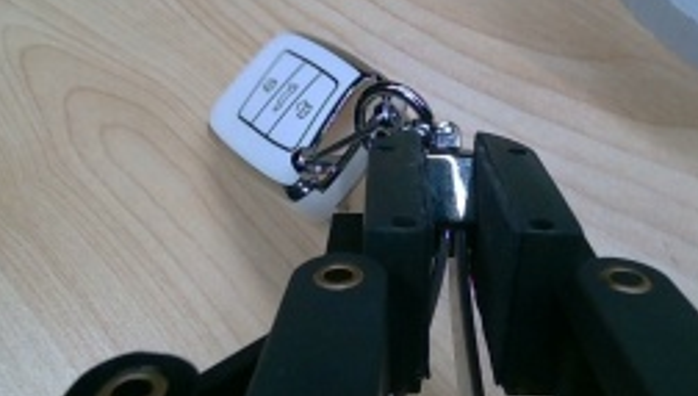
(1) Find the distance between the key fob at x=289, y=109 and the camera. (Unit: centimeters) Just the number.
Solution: 16.3
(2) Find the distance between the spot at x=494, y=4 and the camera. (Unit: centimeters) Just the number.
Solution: 19.6
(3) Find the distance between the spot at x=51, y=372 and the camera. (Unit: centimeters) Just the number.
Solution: 15.8
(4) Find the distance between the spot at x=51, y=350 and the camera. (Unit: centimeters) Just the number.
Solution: 16.1
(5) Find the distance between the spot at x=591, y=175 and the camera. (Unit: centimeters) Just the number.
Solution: 16.2
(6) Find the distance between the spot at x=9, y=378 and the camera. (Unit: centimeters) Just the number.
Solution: 15.9
